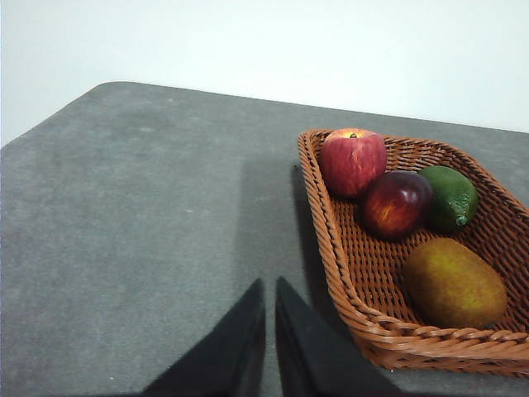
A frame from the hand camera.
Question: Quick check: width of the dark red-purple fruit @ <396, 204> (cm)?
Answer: 6.7

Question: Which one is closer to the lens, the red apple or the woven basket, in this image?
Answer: woven basket

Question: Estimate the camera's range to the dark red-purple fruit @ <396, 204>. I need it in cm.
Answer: 32.3

